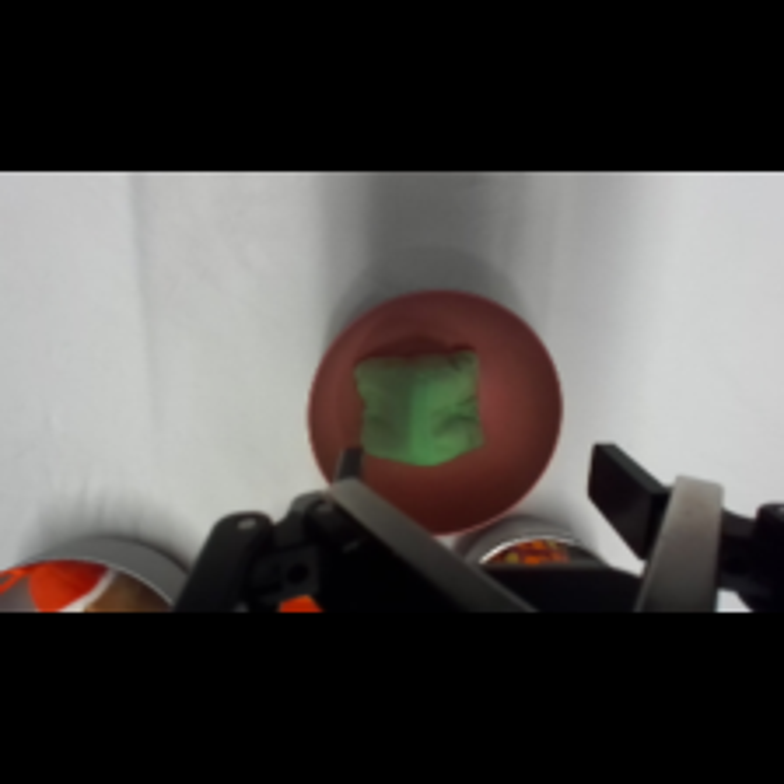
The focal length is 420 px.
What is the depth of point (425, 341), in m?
0.33
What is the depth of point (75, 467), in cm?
34.6
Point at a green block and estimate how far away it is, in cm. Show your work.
Pixel: (418, 407)
Opposite edges: (362, 414), (477, 405)
Span in pixels = √((477 - 362)² + (414 - 405)²) = 115 px
True span ≈ 9.3 cm
Distance from the camera = focal length × true span / span in pixels = 420 × 9.3 / 115 = 34.0 cm
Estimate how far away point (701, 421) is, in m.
0.36
